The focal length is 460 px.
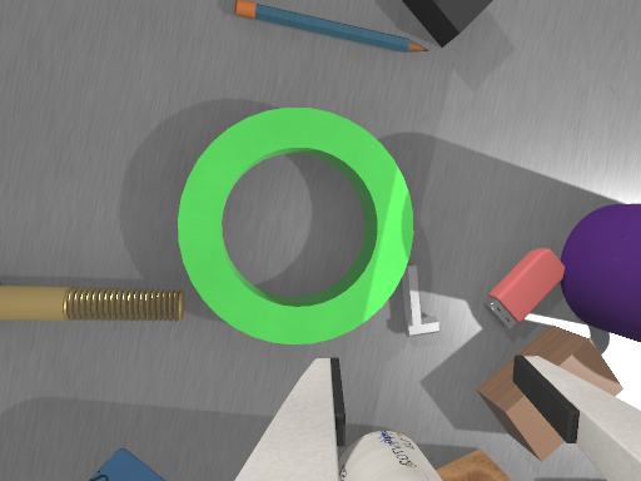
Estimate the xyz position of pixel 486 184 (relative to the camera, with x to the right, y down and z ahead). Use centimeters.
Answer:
(9.4, -3.1, 25.8)

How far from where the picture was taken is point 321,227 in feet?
0.798

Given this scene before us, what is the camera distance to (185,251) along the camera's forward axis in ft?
0.686

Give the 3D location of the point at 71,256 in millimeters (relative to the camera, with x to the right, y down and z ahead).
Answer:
(-122, 8, 223)

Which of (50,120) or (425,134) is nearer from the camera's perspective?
(50,120)

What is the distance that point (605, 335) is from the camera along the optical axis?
277 mm

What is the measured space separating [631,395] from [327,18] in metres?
0.288

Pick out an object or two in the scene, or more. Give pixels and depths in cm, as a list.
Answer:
- plug (525, 287): 25.3 cm
- block (520, 408): 23.6 cm
- pencil (324, 26): 23.0 cm
- bolt (89, 303): 20.9 cm
- hex key (415, 306): 24.6 cm

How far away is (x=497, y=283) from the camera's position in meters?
0.263

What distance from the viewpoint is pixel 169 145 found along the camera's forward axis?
0.228 m

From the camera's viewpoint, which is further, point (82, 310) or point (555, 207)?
point (555, 207)

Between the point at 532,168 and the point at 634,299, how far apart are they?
0.087m

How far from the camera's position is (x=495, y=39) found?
253 mm

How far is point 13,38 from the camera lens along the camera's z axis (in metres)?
0.213

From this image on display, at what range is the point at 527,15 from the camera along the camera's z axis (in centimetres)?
25.5

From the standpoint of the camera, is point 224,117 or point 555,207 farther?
point 555,207

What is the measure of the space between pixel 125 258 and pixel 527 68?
9.48 inches

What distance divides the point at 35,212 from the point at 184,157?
0.246ft
